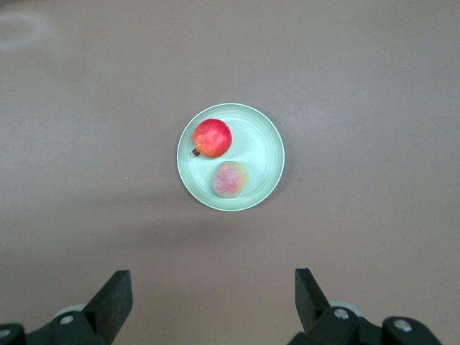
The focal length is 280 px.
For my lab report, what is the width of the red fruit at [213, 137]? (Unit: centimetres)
About 7.6cm.
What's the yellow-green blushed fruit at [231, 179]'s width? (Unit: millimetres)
About 65mm.
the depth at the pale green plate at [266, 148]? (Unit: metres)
About 0.597m.
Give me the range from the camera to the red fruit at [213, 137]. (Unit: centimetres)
About 53.7cm.
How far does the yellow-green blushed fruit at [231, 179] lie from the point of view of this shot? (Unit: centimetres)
About 54.8cm.
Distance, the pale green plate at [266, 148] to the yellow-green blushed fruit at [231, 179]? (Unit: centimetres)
About 11.1cm.
